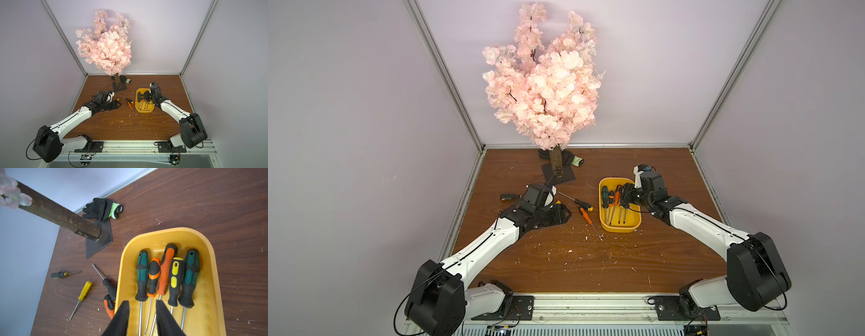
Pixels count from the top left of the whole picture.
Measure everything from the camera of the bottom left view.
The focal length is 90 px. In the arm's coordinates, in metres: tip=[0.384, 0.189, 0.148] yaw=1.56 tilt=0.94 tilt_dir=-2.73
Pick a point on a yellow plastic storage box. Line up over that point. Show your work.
Yellow plastic storage box: pixel (211, 251)
Where the gripper would land: (168, 298)
Gap right in the picture ≈ 0.081 m
Gap up in the picture ≈ 0.063 m
Picture right, in the arm's axes = (cos(yaw), sin(yaw)) = (cos(1.56), sin(1.56)) = (0.011, 1.000)
Picture up, in the arm's axes = (-sin(yaw), cos(yaw)) = (-1.000, 0.011)
Move = gap right × picture right + gap up × picture up = 0.081 × (0.011, 1.000) + 0.063 × (-1.000, 0.011) = (-0.062, 0.082) m
Target = tip + move = (0.384, 0.189) + (-0.062, 0.082) = (0.322, 0.271) m
Length of the move = √((-0.062)² + 0.082²) = 0.103 m
Already lined up (within 0.02 m)? 0.103 ≥ 0.02, so no
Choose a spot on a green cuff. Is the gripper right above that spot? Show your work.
Green cuff: pixel (113, 210)
Where the gripper would land: (168, 298)
Gap right in the picture ≈ -0.170 m
Gap up in the picture ≈ 0.278 m
Picture right, in the arm's axes = (cos(yaw), sin(yaw)) = (cos(1.56), sin(1.56)) = (0.011, 1.000)
Picture up, in the arm's axes = (-sin(yaw), cos(yaw)) = (-1.000, 0.011)
Move = gap right × picture right + gap up × picture up = -0.170 × (0.011, 1.000) + 0.278 × (-1.000, 0.011) = (-0.280, -0.167) m
Target = tip + move = (0.384, 0.189) + (-0.280, -0.167) = (0.104, 0.022) m
Length of the move = √((-0.280)² + (-0.167)²) = 0.326 m
Lined up (within 0.02 m)? 0.326 ≥ 0.02, so no
